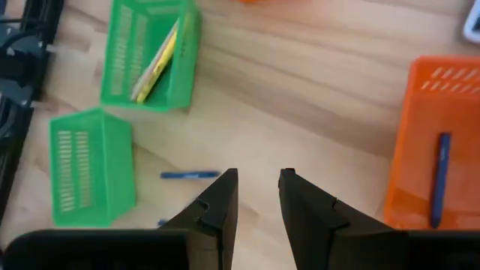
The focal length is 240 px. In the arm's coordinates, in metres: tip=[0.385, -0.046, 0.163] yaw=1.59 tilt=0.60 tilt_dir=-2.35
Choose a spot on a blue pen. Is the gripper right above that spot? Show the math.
Blue pen: pixel (445, 136)
Going straight down, the gripper lands at: (316, 162)
Offset right in the picture: about 0.112 m
Offset up in the picture: about 0.026 m
Picture right, in the arm's axes = (cos(yaw), sin(yaw)) = (cos(1.59), sin(1.59)) = (-0.019, 1.000)
Picture up, in the arm's axes = (-sin(yaw), cos(yaw)) = (-1.000, -0.019)
Move = offset right * picture right + offset up * picture up = 0.112 * (-0.019, 1.000) + 0.026 * (-1.000, -0.019) = (-0.028, 0.112) m
Goal = tip + move = (0.385, -0.046) + (-0.028, 0.112) = (0.357, 0.066) m
Distance to move = sqrt((-0.028)^2 + 0.112^2) = 0.115 m
Lined up (within 0.02 m)? 0.115 >= 0.02, so no
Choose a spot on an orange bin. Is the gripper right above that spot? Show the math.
Orange bin: pixel (442, 96)
Going straight down, the gripper lands at: (316, 162)
Offset right in the picture: about 0.111 m
Offset up in the picture: about 0.062 m
Picture right, in the arm's axes = (cos(yaw), sin(yaw)) = (cos(1.59), sin(1.59)) = (-0.019, 1.000)
Picture up, in the arm's axes = (-sin(yaw), cos(yaw)) = (-1.000, -0.019)
Move = offset right * picture right + offset up * picture up = 0.111 * (-0.019, 1.000) + 0.062 * (-1.000, -0.019) = (-0.064, 0.110) m
Goal = tip + move = (0.385, -0.046) + (-0.064, 0.110) = (0.321, 0.064) m
Distance to move = sqrt((-0.064)^2 + 0.110^2) = 0.127 m
Lined up (within 0.02 m)? 0.127 >= 0.02, so no
